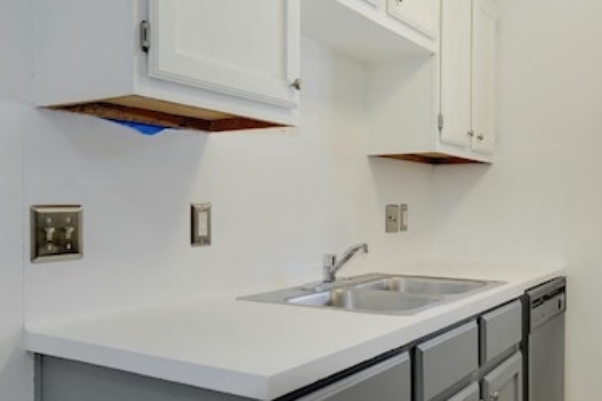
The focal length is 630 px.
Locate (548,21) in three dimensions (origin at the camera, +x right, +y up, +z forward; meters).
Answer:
(1.15, 0.83, 2.88)

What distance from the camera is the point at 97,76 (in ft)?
4.18

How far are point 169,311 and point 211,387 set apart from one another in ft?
1.77

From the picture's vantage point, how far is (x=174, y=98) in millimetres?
1306

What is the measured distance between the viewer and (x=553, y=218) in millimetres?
2853

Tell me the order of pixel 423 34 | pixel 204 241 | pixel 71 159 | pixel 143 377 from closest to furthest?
pixel 143 377, pixel 71 159, pixel 204 241, pixel 423 34

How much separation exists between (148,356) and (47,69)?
655 mm

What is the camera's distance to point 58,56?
1.35 metres

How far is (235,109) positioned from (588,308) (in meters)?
2.06

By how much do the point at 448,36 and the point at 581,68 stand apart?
72cm

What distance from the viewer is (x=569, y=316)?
2811mm

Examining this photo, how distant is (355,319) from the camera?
4.93 ft

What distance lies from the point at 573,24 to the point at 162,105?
2.17 meters

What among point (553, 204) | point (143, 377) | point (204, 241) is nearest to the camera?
point (143, 377)

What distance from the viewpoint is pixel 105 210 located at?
1556 mm

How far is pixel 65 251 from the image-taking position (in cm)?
146

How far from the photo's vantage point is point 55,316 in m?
1.44

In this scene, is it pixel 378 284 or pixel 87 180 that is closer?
pixel 87 180

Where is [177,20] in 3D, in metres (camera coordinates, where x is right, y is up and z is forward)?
(-0.25, 0.37, 1.29)

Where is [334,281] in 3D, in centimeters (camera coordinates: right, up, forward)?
(12, -30, 230)

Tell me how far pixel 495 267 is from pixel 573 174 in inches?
21.6

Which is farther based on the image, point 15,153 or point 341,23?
point 341,23

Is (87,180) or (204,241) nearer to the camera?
(87,180)
